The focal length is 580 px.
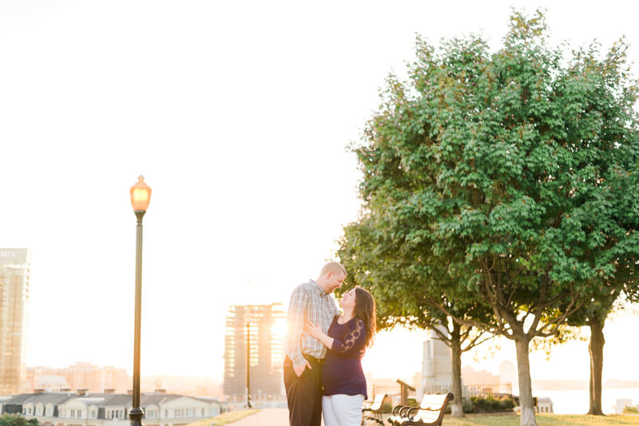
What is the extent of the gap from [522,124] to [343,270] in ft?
35.2

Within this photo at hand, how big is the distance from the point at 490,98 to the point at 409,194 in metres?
3.15

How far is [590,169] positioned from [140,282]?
35.4ft

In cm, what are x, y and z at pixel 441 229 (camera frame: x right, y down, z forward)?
(290, 39, 1379)

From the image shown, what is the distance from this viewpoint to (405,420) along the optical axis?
11281 millimetres

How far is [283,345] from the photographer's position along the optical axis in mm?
5227

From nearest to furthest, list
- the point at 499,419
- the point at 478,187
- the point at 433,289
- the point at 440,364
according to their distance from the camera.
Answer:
1. the point at 478,187
2. the point at 433,289
3. the point at 499,419
4. the point at 440,364

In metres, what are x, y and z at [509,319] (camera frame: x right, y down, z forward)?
(5.63, 3.17, 17.19)

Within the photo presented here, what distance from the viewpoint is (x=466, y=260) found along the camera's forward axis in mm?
14305

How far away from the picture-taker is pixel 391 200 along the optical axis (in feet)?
49.2

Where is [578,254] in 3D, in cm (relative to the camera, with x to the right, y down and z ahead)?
(640, 102, 1430)

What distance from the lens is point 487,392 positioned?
96.9 feet

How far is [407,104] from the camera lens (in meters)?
15.2

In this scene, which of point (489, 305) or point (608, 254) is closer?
point (608, 254)

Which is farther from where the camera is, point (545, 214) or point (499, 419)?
point (499, 419)

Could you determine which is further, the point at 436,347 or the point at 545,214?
the point at 436,347

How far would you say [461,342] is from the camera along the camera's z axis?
23219 millimetres

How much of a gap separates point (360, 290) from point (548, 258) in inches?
406

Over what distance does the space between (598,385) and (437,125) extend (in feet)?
57.0

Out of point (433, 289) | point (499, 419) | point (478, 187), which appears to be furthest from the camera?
point (499, 419)

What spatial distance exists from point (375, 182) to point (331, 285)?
1101 centimetres

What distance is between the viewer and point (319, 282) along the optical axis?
5.26 metres

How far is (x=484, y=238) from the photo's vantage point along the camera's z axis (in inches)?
563
